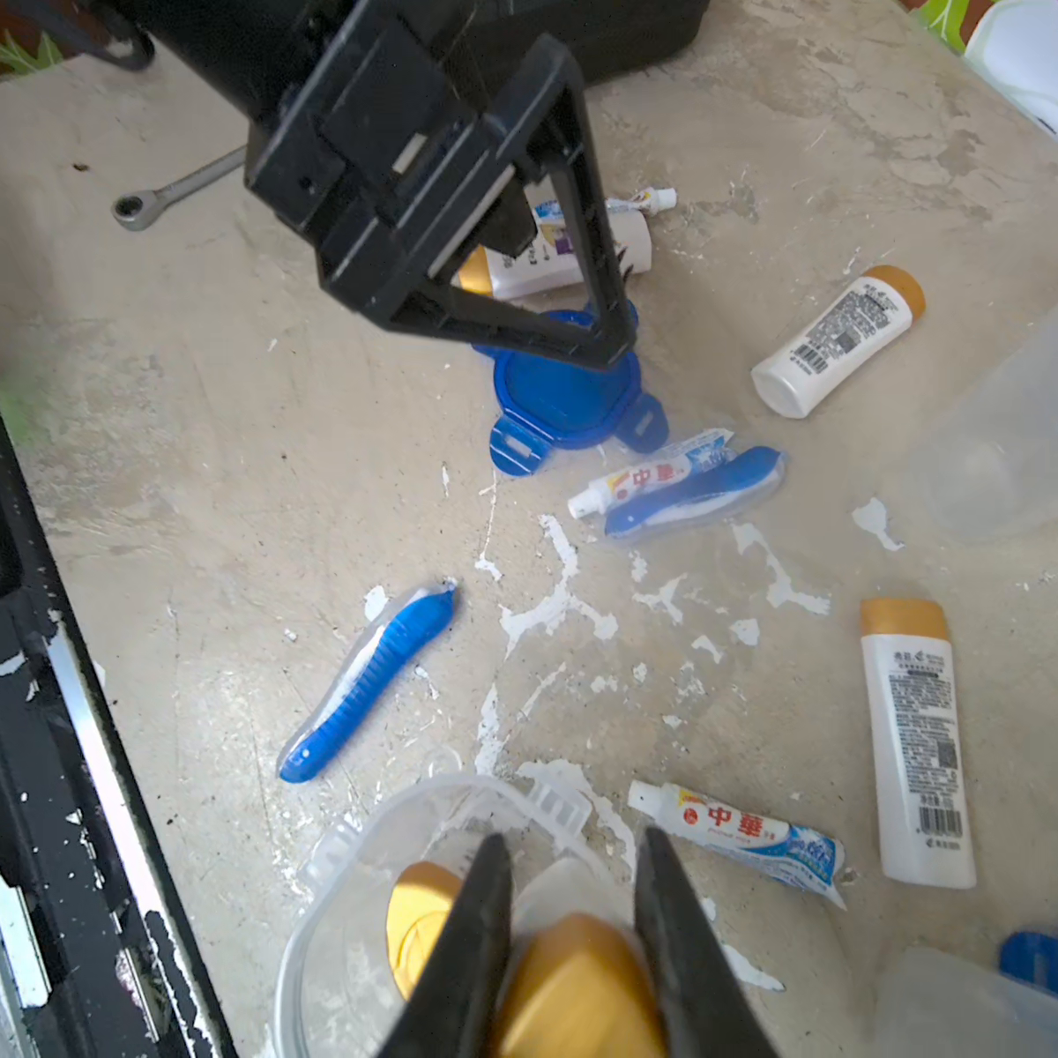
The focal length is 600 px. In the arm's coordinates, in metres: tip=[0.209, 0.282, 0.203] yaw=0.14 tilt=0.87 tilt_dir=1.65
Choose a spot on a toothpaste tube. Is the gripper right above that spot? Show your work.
Toothpaste tube: at (792, 853)
Spot straight below the gripper: (570, 866)
Offset right in the image ≈ 0.109 m
Offset up in the image ≈ -0.011 m, after correcting for the viewing angle (in raw pixels, the point is above the landing spot)
Image right, in the arm's axes = (cos(yaw), sin(yaw)) = (cos(0.14), sin(0.14)) = (0.990, 0.140)
Image up, in the arm's axes = (-sin(yaw), cos(yaw)) = (-0.140, 0.990)
Move = offset right · image right + offset up · image up = 0.109 · (0.990, 0.140) + (-0.011) · (-0.140, 0.990) = (0.109, 0.004) m
Goal = tip + move = (0.209, 0.282) + (0.109, 0.004) = (0.318, 0.286) m
Distance to move = √(0.109² + 0.004²) = 0.109 m
Lined up (within 0.02 m)? 0.109 ≥ 0.02, so no
